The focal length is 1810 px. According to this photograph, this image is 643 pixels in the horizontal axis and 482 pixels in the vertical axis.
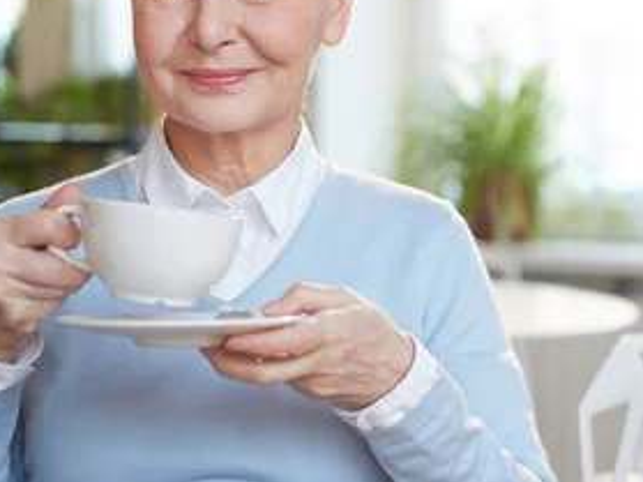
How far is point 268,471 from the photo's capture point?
1511 mm

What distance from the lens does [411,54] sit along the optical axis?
4.42 metres

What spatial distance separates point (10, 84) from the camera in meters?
4.77

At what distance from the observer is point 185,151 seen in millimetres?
1634

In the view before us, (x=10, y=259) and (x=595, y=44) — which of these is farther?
(x=595, y=44)

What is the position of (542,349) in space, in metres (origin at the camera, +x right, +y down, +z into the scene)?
(0.44, 0.21, 3.55)

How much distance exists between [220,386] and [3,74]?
3.37 metres

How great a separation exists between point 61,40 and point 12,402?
3269 mm

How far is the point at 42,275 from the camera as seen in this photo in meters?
1.32

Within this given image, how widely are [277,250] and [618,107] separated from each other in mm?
2778

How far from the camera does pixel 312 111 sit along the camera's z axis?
4.28 m

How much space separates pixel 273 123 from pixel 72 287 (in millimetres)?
338

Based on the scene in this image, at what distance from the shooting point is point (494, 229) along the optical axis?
3993 mm

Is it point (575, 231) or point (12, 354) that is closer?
point (12, 354)

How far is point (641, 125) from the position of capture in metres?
4.20

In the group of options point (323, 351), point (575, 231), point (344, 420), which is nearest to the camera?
point (323, 351)

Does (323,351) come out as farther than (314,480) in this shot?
No

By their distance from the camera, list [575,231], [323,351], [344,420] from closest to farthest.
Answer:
1. [323,351]
2. [344,420]
3. [575,231]

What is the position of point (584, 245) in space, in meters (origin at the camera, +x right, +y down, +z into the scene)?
(0.60, 0.01, 4.11)

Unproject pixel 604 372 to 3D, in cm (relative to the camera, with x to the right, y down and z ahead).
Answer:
(35, 16, 223)

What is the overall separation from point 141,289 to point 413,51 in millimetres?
3206

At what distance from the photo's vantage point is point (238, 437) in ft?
4.98

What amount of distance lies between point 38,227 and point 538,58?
3.03m
